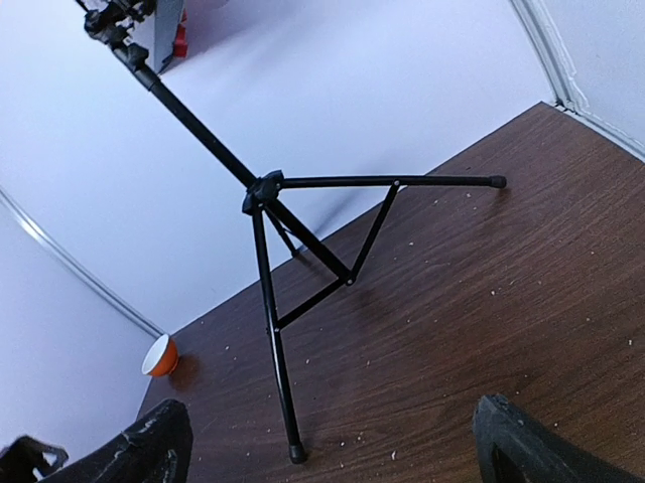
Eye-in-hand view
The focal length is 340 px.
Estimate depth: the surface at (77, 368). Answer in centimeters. 68.0 centimeters
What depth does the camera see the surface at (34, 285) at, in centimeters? 68.0 centimeters
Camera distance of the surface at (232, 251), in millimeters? 744 millimeters
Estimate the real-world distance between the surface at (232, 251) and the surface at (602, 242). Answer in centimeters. 68.2 centimeters
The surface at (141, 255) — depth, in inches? 30.4 inches
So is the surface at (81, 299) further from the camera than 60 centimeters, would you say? yep
